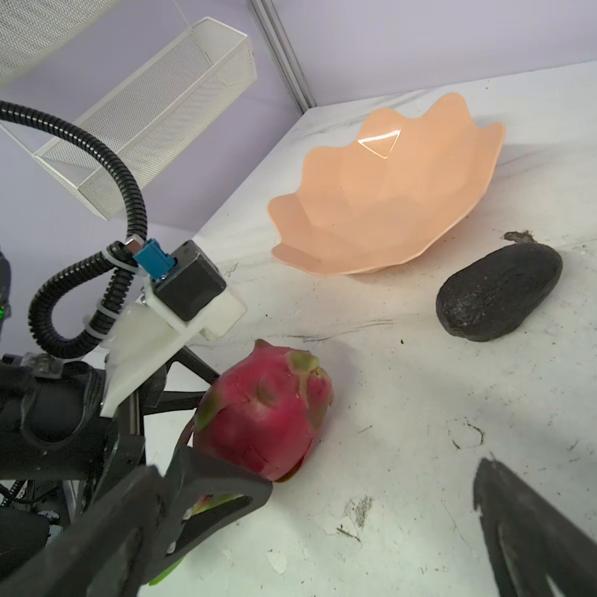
Should a helper move the dragon fruit at (x=262, y=409) left or right, as seen here, to put it in line with the gripper?
Answer: Right
Which side should the gripper move toward to decrease its distance from the peach-pink scalloped fruit bowl at (x=385, y=191)?
Answer: Right
Judging by the image, which way, down or up, should the peach-pink scalloped fruit bowl at (x=385, y=191) go to reach the dragon fruit at (x=262, y=409)?
Answer: Down
To reach the dragon fruit at (x=262, y=409), which is stationary, would the peach-pink scalloped fruit bowl at (x=385, y=191) move closer to the camera or farther from the camera?
Answer: Closer
